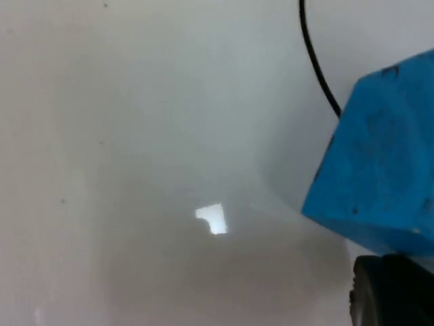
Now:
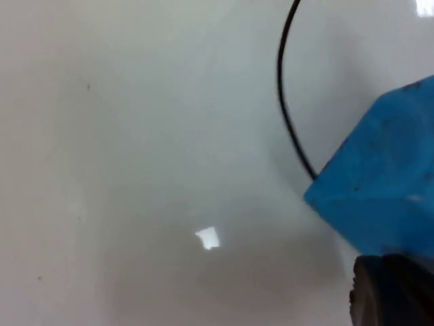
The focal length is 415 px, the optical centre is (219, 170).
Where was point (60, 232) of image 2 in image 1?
[82, 159]
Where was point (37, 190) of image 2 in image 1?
[57, 116]
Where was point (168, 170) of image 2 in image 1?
[187, 100]
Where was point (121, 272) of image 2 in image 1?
[143, 200]
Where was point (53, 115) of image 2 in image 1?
[71, 41]
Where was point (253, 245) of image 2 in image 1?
[274, 177]
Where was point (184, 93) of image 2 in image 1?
[203, 21]
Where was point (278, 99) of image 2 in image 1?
[298, 29]
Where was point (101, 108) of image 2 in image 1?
[118, 35]
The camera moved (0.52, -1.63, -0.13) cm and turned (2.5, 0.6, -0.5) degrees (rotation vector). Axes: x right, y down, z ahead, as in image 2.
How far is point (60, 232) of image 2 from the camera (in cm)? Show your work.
Match in image 1: (82, 159)
Lens distortion: small
Without the rotation = (82, 159) rotated by (-2.5, -0.6, 0.5) degrees = (77, 176)
Parallax in y = 176 - 232 = -56 px
Pixels from centre = 176 - 170 = 6 px
Depth = (focal length * move down - pixels from centre * move ahead) / parallax = (415 * (-1.63) - 6 * (-0.13)) / (-56) = (-676.45 - (-0.78)) / (-56) = -675.67 / (-56) = 12.1 cm
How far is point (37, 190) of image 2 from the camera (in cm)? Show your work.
Match in image 1: (57, 116)
Lens distortion: small
Without the rotation = (57, 116) rotated by (-2.5, -0.6, 0.5) degrees = (53, 133)
Parallax in y = 133 - 190 = -57 px
Pixels from centre = 133 - 170 = -37 px
Depth = (focal length * move down - pixels from centre * move ahead) / parallax = (415 * (-1.63) - (-37) * (-0.13)) / (-57) = (-676.45 - 4.81) / (-57) = -681.26 / (-57) = 12.0 cm
